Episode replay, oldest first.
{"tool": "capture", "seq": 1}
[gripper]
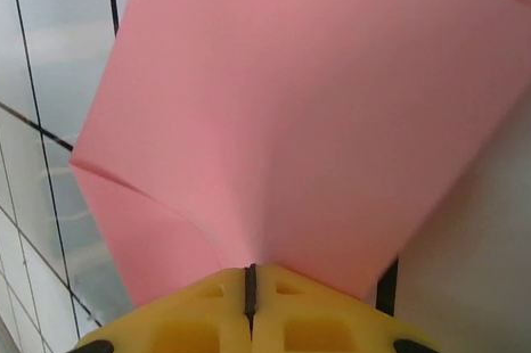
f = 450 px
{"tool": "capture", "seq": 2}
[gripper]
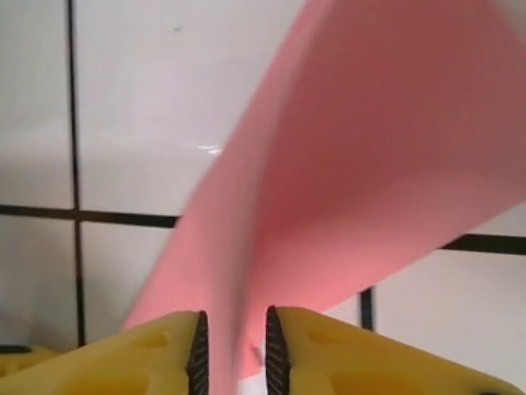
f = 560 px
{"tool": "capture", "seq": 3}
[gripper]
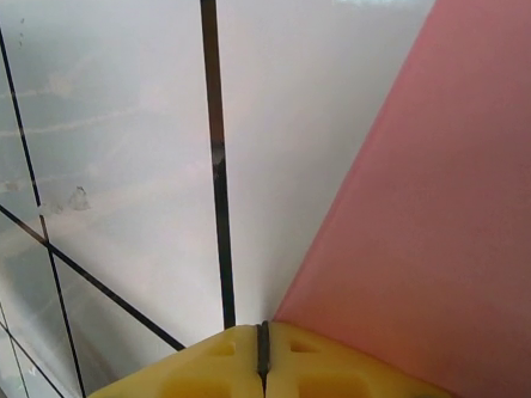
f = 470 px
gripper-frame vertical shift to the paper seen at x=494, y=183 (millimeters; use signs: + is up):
+47
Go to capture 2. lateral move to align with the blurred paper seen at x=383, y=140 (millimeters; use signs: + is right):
+36
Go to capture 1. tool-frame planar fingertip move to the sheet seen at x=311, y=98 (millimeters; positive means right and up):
[+10, +42]
